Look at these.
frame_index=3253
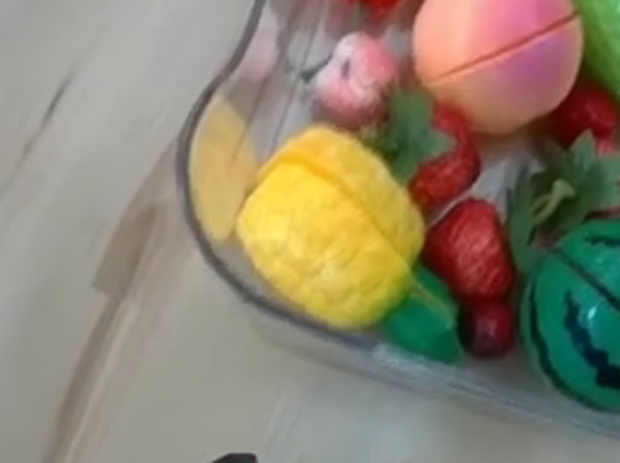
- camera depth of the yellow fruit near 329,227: 21.3cm
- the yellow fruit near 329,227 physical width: 5.2cm
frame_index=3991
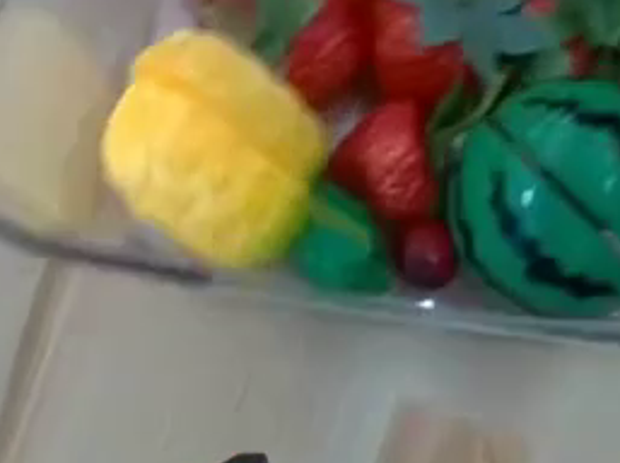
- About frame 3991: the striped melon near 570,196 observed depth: 17.8cm
